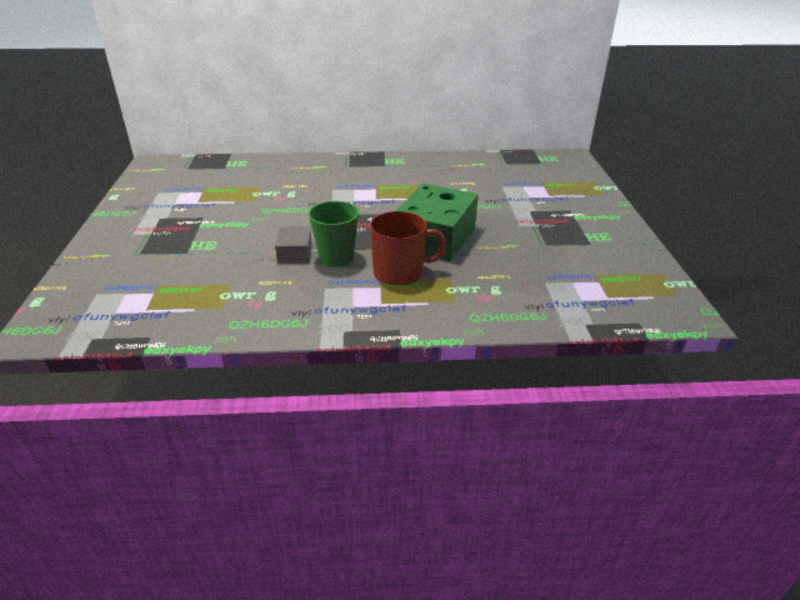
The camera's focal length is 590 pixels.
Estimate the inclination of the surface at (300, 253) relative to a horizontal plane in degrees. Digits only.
89
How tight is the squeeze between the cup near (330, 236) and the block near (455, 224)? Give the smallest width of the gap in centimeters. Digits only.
6.8
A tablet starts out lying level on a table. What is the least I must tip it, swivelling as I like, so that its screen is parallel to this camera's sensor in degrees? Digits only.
54
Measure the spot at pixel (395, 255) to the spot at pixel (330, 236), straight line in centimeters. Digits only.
12.2
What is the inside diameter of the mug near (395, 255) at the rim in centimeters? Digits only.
9.2
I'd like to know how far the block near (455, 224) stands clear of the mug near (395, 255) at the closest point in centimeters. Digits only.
2.3
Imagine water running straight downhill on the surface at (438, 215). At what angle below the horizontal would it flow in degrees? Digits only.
0
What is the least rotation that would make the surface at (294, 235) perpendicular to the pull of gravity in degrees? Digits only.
0
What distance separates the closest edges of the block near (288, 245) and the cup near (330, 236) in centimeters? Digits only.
1.3
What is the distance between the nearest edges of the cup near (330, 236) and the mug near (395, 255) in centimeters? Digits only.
3.0
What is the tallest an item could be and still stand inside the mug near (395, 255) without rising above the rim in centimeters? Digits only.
8.7
